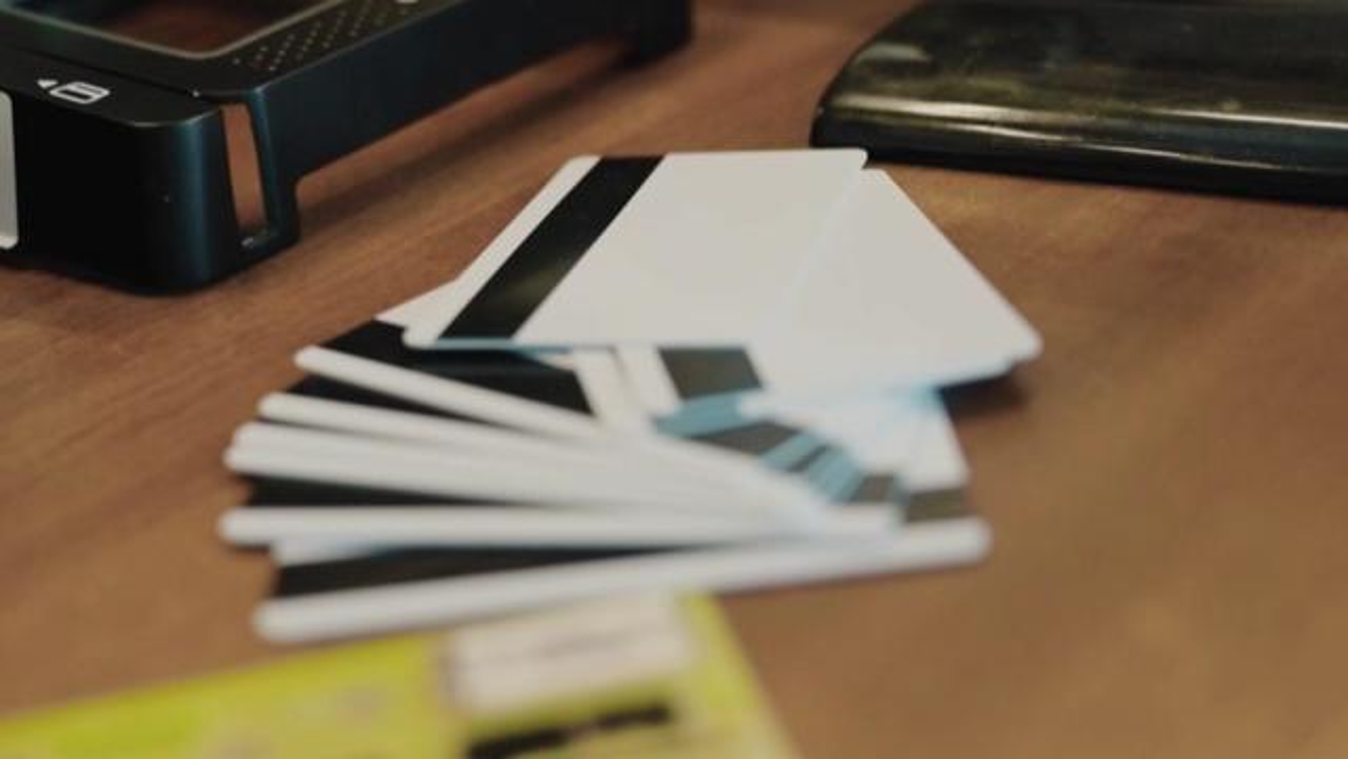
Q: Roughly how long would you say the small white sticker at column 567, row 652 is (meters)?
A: 0.028 m.
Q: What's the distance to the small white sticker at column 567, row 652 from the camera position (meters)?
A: 0.329 m.
